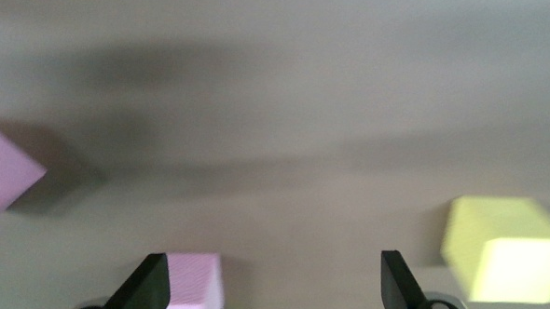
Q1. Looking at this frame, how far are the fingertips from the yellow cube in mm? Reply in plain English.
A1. roughly 193 millimeters

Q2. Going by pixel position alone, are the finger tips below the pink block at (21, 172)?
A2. Yes.

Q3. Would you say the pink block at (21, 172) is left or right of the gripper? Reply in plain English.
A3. Pretty sure it's left.

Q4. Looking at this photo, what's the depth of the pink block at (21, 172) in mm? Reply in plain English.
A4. It's about 275 millimeters away.

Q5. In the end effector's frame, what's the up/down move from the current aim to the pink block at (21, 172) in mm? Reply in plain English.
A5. Jog 10 millimeters up.

